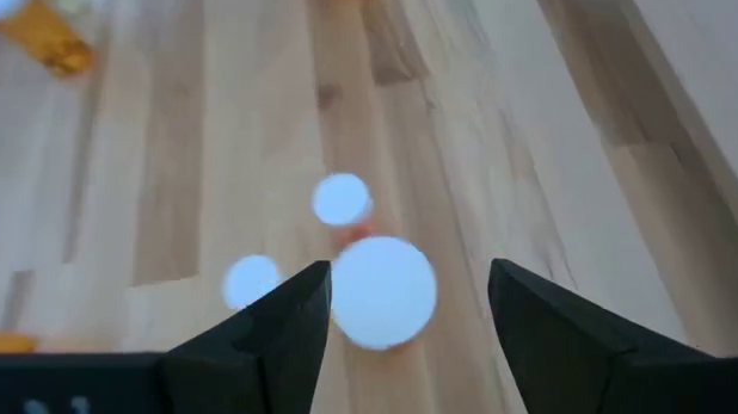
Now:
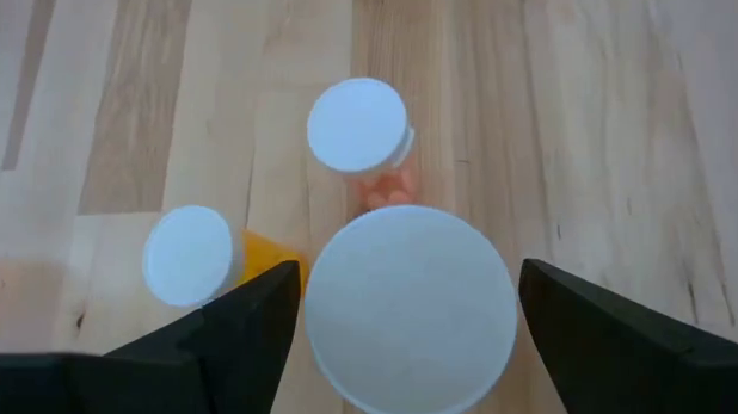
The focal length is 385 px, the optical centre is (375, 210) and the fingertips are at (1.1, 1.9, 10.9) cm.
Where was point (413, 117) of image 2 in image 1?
[370, 191]
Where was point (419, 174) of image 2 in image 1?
[378, 226]
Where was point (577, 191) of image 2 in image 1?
[478, 223]
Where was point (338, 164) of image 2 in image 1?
[335, 222]
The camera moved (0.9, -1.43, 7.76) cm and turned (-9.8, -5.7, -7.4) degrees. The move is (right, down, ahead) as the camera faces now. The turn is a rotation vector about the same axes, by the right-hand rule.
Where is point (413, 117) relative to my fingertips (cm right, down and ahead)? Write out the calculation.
In image 1: (370, 191)
Lens distortion: small
With the camera's turn undone = (370, 191) rotated by (9.8, 5.7, 7.4) degrees = (416, 126)
Disparity in y = 126 - 117 = 9 px, too small to triangulate
Estimated depth ≈ 16.1 cm
Right of the camera = (x - centre x) × depth / focal length = (413 - 375) × 16.1 / 385 = 1.6 cm
Down from the camera = (y - centre y) × depth / focal length = (117 - 210) × 16.1 / 385 = -3.9 cm
Offset = (right, down, depth) - fingertips = (1.6, -3.9, 16.1) - (1.1, 1.9, 10.9) = (0.5, -5.8, 5.2) cm
Is that point where the fingertips would close? no
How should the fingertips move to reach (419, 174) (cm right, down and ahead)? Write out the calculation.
In image 1: (378, 226)
Lens distortion: small, but the parallax is too slight for a reliable depth
Estimated depth ≈ 15.4 cm
Right of the camera = (x - centre x) × depth / focal length = (419 - 375) × 15.4 / 385 = 1.8 cm
Down from the camera = (y - centre y) × depth / focal length = (174 - 210) × 15.4 / 385 = -1.4 cm
Offset = (right, down, depth) - fingertips = (1.8, -1.4, 15.4) - (1.1, 1.9, 10.9) = (0.7, -3.3, 4.5) cm
Is that point where the fingertips would close? no
